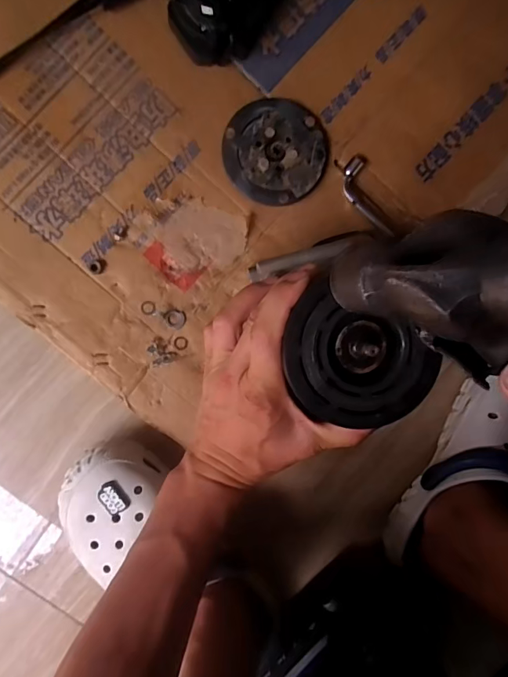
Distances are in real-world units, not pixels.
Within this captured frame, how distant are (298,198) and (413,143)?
0.135 m

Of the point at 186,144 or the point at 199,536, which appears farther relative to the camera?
the point at 186,144

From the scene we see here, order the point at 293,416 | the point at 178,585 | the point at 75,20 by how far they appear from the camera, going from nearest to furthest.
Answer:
the point at 178,585 → the point at 293,416 → the point at 75,20

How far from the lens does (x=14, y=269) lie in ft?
1.305

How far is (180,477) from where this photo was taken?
29.4 cm

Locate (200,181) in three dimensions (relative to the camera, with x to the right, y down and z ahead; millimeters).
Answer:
(-53, -156, 416)

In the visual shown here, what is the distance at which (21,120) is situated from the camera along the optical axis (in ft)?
1.288

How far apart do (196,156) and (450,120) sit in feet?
0.865

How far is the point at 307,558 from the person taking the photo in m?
0.466

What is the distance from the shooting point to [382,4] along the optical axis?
41.7 cm

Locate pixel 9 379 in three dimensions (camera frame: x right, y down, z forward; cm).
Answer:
(-24.4, 4.1, 42.0)

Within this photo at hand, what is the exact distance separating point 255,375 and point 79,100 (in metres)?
0.327

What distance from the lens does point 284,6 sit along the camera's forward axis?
0.407 m

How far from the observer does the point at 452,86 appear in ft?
1.395

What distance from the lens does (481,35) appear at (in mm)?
424

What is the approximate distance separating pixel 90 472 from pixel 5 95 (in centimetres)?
35.5

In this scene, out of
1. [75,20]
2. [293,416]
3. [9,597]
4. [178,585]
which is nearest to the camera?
[178,585]

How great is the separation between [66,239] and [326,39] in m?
0.325

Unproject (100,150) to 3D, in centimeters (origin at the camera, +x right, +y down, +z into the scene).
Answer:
(-14.7, -18.0, 40.3)

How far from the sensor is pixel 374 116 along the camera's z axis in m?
0.426

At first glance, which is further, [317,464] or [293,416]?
[317,464]

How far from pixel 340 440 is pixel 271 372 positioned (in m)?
0.074

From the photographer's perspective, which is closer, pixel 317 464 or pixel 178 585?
pixel 178 585
